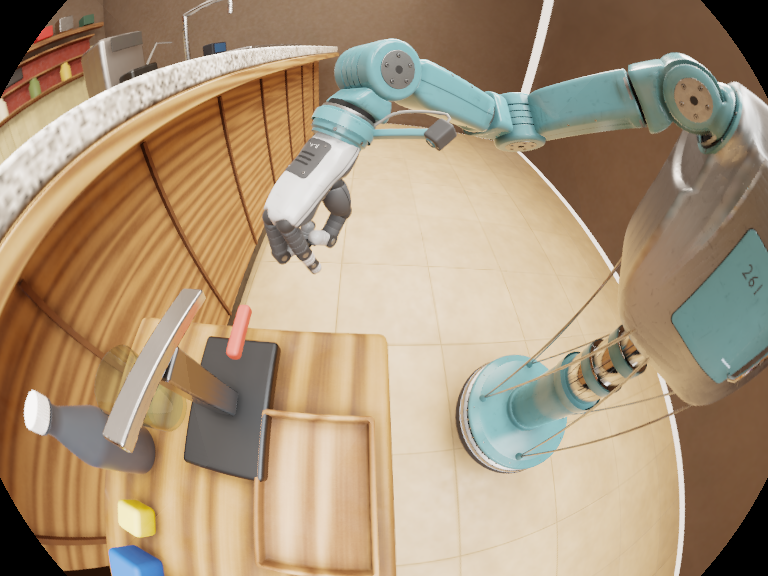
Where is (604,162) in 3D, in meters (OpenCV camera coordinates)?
(2.233, -1.271, 1.712)

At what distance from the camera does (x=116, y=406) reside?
0.270 ft

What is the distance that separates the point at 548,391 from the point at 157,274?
119.2 cm

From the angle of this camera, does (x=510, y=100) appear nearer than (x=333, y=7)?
Yes

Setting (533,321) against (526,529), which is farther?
(533,321)

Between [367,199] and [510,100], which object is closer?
[510,100]

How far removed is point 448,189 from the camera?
6.885ft

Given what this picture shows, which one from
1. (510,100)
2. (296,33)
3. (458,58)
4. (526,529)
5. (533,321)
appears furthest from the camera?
(458,58)

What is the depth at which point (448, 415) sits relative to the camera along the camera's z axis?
0.988 m

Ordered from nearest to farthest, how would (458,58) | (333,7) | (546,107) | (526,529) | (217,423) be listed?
1. (217,423)
2. (546,107)
3. (526,529)
4. (333,7)
5. (458,58)

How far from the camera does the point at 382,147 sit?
256.1cm

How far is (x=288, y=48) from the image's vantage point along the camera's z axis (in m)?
0.840

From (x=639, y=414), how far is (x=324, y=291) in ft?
7.104

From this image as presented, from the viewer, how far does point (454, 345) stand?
1199 millimetres

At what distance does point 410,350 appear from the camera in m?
1.167

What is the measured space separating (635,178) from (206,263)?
3143mm

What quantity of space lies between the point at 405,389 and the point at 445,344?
301mm

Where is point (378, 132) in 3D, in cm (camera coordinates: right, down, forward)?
(-0.5, -14.6, 21.2)

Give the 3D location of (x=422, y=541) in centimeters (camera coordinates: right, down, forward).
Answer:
(14.8, 97.6, 64.3)

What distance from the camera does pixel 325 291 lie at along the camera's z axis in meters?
1.326

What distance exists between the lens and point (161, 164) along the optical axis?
0.516 meters

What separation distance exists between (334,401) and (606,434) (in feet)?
5.243

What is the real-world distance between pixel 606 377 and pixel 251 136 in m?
1.741
